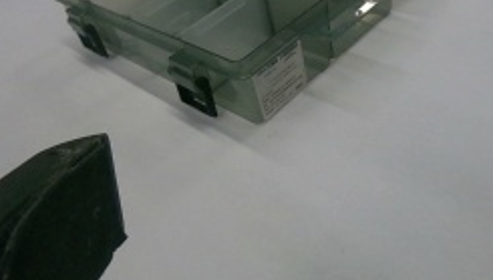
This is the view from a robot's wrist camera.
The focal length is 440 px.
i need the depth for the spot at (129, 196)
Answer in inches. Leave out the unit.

9

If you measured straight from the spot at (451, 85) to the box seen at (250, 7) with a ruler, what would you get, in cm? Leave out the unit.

12

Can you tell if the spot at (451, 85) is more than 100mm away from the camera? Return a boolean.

true

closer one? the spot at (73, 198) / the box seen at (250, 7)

spot at (73, 198)

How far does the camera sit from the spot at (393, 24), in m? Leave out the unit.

0.26

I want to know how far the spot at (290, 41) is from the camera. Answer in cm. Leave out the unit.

22

